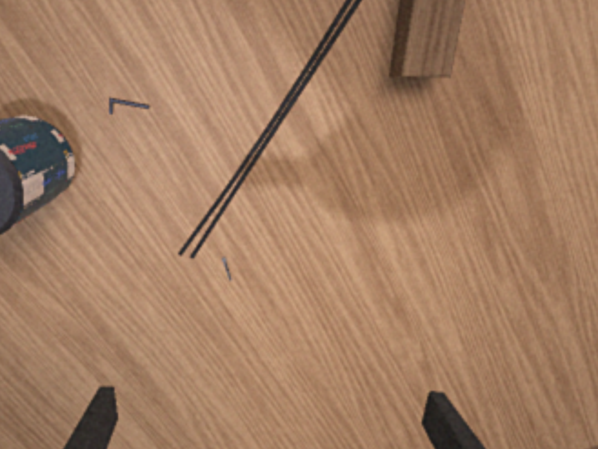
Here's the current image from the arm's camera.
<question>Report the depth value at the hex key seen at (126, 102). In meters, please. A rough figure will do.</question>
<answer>0.35 meters</answer>
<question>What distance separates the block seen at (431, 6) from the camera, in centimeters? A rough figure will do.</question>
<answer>34 centimeters</answer>
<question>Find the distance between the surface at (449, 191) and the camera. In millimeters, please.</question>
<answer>422 millimeters</answer>
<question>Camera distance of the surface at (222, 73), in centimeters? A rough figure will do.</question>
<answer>36 centimeters</answer>
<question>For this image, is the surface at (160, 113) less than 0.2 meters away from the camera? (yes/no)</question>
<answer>no</answer>
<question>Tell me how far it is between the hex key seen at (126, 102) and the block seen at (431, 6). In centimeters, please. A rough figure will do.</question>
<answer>25 centimeters</answer>
